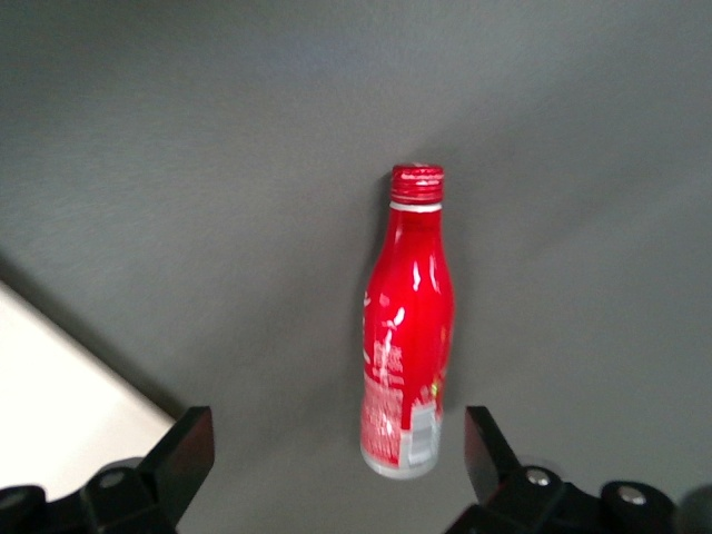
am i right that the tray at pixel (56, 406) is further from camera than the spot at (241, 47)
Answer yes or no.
Yes.
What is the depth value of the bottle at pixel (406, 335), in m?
0.230 meters.
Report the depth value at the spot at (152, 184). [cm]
23.3 centimeters.
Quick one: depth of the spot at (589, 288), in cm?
28.1 centimeters.
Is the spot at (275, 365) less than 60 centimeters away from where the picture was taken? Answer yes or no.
Yes.
